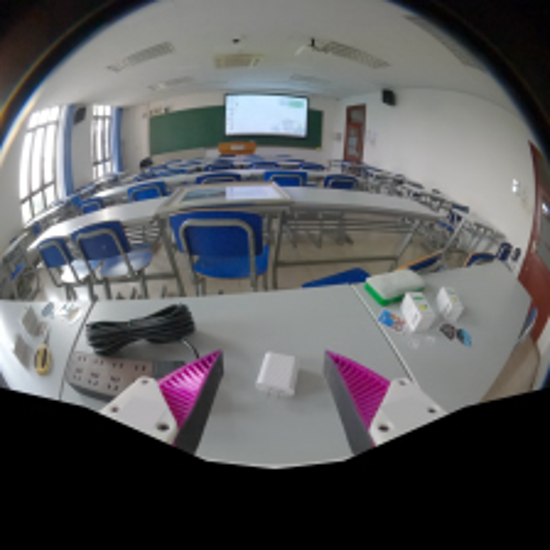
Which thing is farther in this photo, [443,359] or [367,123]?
[367,123]

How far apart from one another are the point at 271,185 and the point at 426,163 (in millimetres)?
3806

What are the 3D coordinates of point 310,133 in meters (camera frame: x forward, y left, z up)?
(5.818, -1.143, 4.547)

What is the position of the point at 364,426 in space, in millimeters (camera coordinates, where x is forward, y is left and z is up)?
(67, -38, -64)

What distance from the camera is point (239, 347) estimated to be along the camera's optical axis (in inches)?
12.55

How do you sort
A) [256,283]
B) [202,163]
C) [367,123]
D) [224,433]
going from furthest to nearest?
[367,123]
[202,163]
[256,283]
[224,433]

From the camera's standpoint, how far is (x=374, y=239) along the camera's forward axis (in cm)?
261.8

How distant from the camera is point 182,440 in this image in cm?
6.1

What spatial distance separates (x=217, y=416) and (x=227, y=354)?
102mm

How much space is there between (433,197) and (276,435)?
3.560 metres

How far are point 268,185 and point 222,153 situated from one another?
169.16 inches

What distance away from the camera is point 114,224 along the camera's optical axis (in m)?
0.745

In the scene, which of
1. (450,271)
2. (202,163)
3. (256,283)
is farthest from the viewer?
(202,163)

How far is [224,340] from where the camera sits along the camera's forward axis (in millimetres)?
329

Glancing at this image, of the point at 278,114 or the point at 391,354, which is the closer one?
the point at 391,354

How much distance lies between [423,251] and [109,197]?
3888 mm

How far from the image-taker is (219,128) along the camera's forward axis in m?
5.144

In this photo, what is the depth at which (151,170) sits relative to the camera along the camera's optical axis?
261.7 centimetres

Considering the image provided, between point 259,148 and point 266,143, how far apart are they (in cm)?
28.1

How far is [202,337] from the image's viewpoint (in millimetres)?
329

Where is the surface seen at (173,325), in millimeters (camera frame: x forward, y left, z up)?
(289, 152, -76)

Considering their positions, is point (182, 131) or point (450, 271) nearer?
point (450, 271)

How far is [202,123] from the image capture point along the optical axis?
490.9 cm
